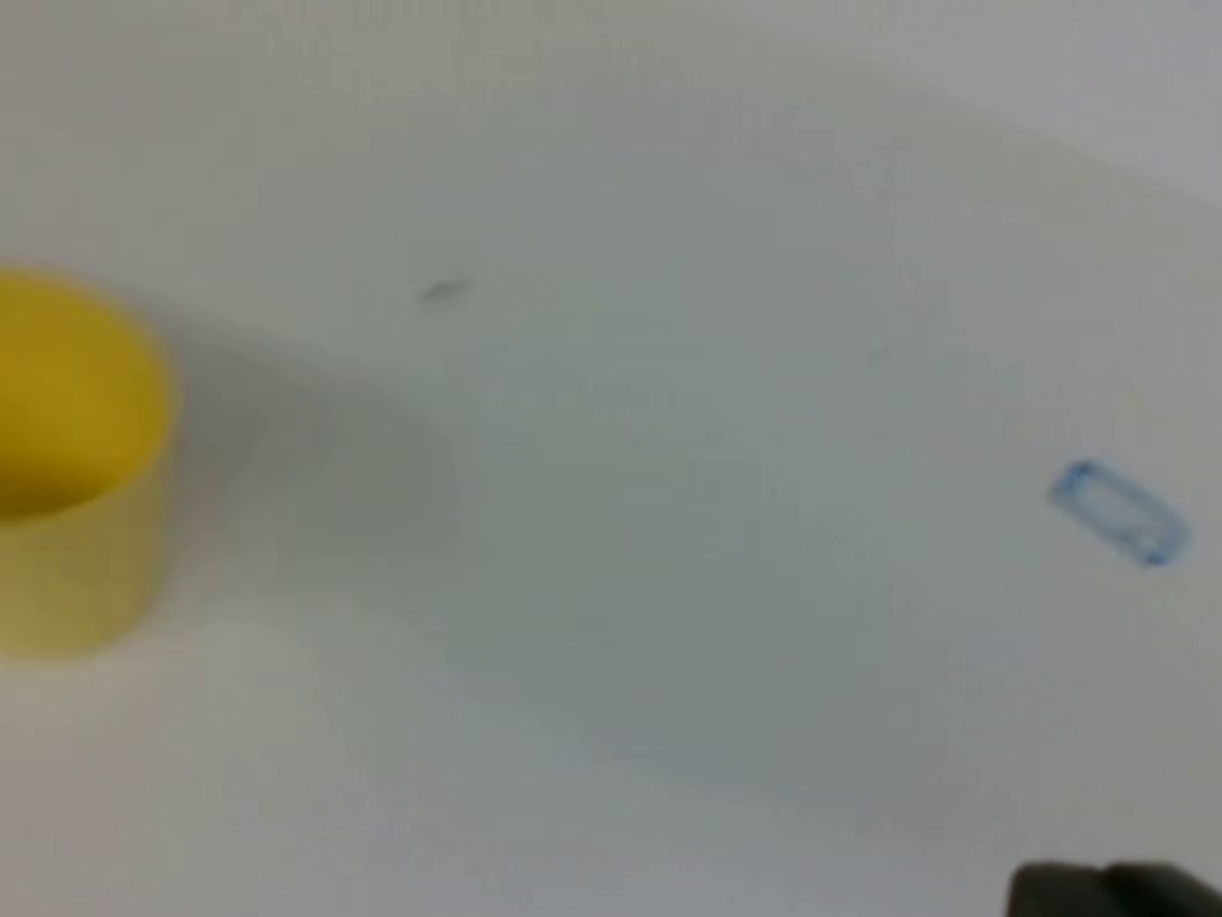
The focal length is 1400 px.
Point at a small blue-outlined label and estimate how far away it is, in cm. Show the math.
Position in the image: (1111, 506)
Edges: (1066, 473), (1178, 552)
Span in pixels = √((1178 − 1066)² + (552 − 473)²) = 137 px
True span ≈ 4.3 cm
Depth = focal length × true span ÷ span in pixels = 1400 × 4.3 ÷ 137 = 43.9 cm
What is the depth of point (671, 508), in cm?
43.8
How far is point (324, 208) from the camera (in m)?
0.485
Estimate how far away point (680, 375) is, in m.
0.469
